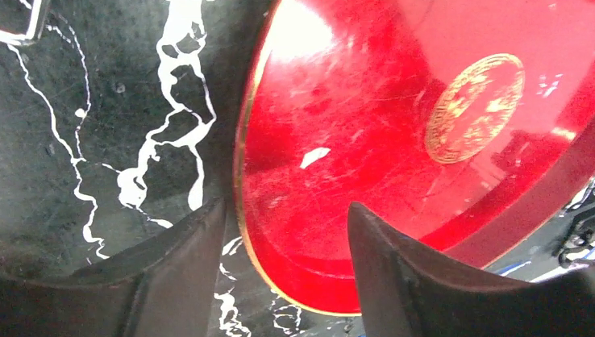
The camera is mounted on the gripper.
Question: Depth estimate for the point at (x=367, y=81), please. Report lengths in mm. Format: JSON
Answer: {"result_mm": 159}

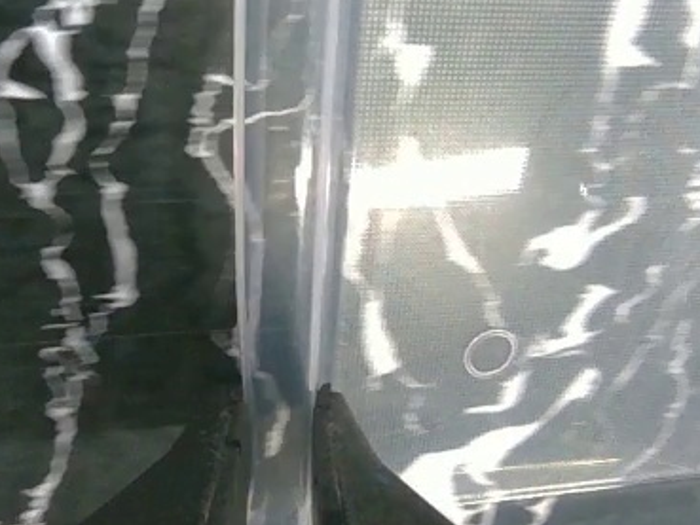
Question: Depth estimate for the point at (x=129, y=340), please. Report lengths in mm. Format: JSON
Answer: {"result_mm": 137}

